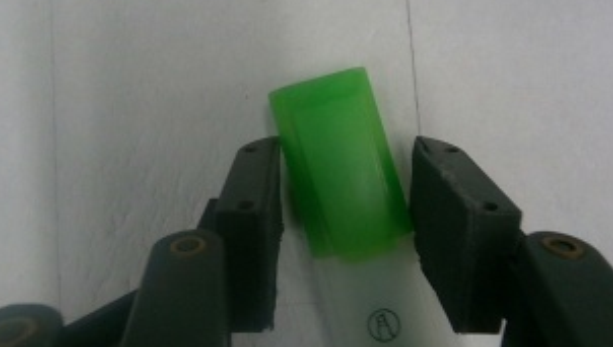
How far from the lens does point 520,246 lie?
6.8cm

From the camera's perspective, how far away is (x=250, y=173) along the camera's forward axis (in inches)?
3.11

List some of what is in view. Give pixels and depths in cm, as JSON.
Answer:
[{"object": "highlighter", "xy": [350, 212], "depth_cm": 9.7}, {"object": "translucent bright green cap", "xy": [335, 151], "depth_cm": 9.7}]

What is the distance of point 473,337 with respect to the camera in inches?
4.31

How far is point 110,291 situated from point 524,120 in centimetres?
11.2

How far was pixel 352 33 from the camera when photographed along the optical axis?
111 millimetres

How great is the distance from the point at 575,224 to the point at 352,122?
6.4cm

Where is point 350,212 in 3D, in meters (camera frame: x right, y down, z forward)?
(0.009, 0.008, 0.097)

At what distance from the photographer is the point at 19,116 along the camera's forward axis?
0.365 ft

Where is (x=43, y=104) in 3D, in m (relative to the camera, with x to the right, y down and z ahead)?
(-0.067, -0.018, 0.111)

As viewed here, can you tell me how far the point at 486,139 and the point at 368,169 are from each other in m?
0.036

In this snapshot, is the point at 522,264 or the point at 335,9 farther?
the point at 335,9

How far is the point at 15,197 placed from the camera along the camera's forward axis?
11.1cm

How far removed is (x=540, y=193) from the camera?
0.111 m

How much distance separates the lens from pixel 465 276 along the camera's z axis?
2.79 inches

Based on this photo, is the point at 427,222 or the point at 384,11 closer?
the point at 427,222

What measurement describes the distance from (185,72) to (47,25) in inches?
1.50
